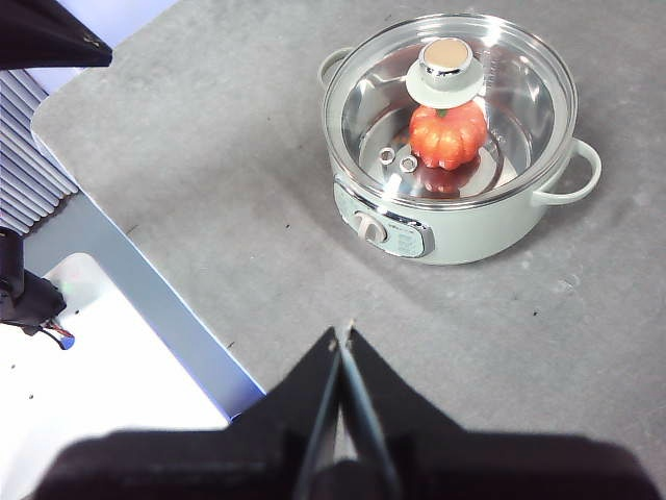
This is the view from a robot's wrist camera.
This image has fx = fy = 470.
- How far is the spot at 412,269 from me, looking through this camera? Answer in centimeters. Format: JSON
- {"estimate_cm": 53.2}
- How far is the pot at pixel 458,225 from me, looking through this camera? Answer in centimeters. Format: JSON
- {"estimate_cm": 42.6}
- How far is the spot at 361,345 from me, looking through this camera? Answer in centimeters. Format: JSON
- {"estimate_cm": 11.9}
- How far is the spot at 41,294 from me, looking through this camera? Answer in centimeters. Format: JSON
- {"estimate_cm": 52.8}
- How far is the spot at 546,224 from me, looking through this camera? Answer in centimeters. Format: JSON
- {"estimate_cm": 52.9}
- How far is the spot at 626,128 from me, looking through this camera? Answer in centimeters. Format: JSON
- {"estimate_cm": 56.6}
